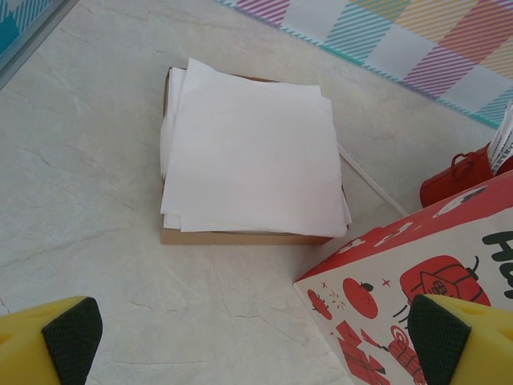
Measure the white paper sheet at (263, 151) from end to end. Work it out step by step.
Physical size ≈ 19.8 cm
Edges: (174, 136), (339, 164)
Apparent size = √((339 − 174)² + (164 − 136)²) = 167 px
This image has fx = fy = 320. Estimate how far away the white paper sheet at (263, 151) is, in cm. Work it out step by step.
Distance = focal length × physical size ÷ apparent size = 320 × 19.8 ÷ 167 = 37.9 cm
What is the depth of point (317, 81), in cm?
53.2
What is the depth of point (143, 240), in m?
0.345
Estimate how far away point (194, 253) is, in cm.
35.5
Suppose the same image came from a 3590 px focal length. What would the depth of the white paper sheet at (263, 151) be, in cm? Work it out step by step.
Distance = focal length × physical size ÷ apparent size = 3590 × 19.8 ÷ 167 = 425.6 cm
